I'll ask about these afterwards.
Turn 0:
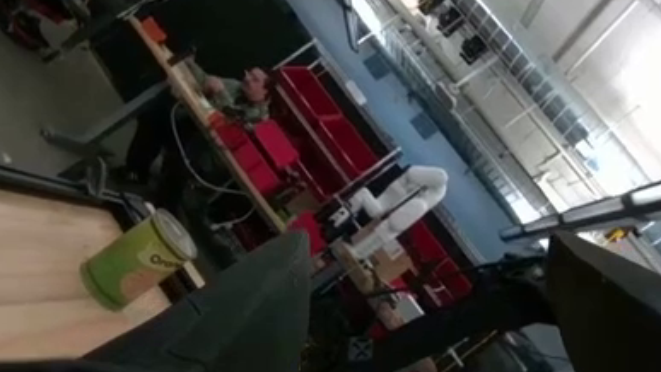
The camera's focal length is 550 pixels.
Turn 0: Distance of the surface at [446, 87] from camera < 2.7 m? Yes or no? No.
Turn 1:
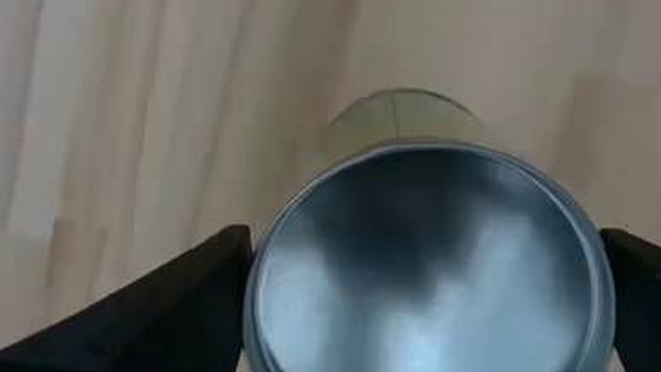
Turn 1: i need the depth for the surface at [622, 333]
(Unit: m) 0.09
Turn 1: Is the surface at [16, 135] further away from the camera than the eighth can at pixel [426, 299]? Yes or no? Yes.
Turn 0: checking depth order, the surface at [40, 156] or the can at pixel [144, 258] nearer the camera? can at pixel [144, 258]
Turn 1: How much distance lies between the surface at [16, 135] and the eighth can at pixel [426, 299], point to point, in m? 0.24
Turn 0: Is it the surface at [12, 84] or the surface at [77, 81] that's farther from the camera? surface at [77, 81]
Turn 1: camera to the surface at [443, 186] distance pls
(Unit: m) 0.10
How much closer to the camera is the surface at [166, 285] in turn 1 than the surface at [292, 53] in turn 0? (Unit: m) 4.46
